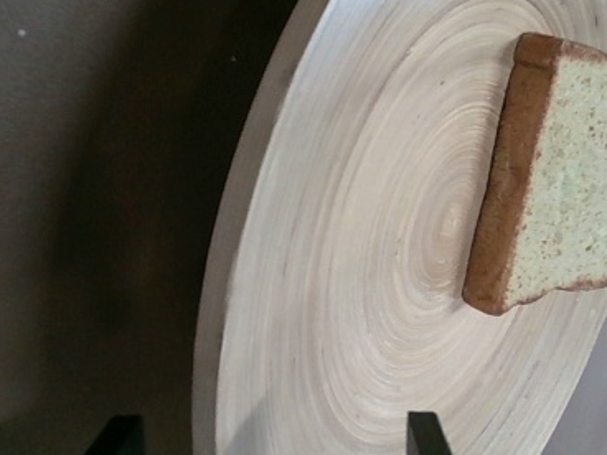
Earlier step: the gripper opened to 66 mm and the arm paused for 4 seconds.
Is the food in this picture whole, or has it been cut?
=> Cut into a slice
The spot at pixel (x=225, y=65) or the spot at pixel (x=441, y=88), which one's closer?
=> The spot at pixel (x=225, y=65)
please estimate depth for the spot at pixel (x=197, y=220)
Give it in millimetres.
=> Approximately 169 mm
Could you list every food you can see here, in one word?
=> Bread
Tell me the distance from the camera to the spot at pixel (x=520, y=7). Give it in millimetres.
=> Approximately 233 mm
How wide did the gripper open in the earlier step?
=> 66 mm
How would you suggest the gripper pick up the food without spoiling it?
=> Close the fingers gently on its sides so it doesn't get squashed or torn.
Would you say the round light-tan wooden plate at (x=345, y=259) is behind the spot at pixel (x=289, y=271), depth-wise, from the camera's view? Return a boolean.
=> True
